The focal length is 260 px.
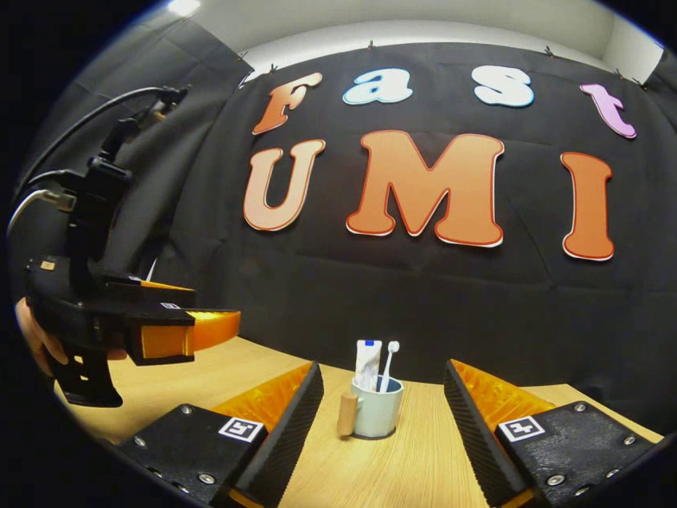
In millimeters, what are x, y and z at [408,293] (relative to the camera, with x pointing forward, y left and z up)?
(564, -158, -103)

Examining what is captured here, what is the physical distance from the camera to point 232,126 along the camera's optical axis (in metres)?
0.980

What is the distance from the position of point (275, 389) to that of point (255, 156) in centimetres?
93.9

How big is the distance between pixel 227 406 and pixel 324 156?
738mm

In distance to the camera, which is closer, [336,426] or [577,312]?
[336,426]

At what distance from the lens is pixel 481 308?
490mm

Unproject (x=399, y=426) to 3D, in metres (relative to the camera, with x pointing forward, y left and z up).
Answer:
(0.329, -0.086, -0.327)

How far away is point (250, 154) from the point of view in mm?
893

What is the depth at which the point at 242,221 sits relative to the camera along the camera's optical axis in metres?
0.837

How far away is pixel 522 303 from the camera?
17.64 inches

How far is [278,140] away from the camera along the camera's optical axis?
2.729 feet

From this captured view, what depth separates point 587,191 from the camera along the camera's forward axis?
37.3 cm

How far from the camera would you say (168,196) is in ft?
2.845

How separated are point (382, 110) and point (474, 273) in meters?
0.598

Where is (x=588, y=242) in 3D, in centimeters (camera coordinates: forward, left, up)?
(37.2, -55.7, 3.1)

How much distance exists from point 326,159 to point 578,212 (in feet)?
2.266

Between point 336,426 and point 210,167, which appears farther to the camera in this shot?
point 210,167

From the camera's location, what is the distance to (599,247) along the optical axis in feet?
1.168

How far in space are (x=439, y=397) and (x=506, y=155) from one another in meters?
0.662

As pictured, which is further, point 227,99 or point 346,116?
point 227,99

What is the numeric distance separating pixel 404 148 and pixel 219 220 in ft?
2.328

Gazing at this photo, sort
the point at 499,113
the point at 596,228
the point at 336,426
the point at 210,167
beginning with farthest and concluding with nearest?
the point at 210,167 > the point at 499,113 > the point at 596,228 > the point at 336,426

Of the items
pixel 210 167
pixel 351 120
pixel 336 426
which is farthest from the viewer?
pixel 210 167
